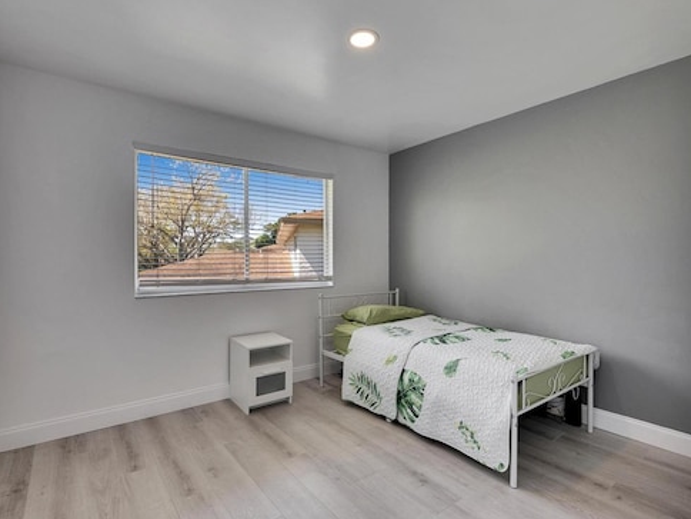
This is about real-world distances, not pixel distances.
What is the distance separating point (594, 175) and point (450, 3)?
65.9 inches

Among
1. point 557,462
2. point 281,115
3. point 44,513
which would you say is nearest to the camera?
point 44,513

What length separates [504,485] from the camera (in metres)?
2.06

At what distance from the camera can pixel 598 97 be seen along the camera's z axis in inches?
105

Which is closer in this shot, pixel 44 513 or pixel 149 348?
pixel 44 513

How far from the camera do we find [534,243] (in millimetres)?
3046

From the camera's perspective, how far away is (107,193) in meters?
2.72

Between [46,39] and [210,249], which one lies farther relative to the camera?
[210,249]

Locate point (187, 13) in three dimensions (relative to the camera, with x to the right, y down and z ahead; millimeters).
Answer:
(-781, -1221, 1899)

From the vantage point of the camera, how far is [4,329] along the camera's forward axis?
2402 mm

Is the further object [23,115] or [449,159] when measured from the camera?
[449,159]

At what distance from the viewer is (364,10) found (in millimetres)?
1871

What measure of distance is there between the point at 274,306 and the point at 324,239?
87cm

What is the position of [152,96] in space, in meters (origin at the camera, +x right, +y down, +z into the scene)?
(-1.44, -1.21, 2.86)

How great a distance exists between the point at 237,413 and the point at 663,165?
3406 mm

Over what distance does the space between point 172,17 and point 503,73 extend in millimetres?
1993

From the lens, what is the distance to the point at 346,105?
3.01 meters

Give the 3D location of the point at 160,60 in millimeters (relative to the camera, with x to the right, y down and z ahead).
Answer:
(-1127, -1214, 2342)

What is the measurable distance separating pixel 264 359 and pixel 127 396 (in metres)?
1.00

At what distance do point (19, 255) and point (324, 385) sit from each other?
251cm

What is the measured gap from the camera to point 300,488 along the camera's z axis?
6.73 feet

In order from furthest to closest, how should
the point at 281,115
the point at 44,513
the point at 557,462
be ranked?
1. the point at 281,115
2. the point at 557,462
3. the point at 44,513

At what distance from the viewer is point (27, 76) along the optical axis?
2449mm
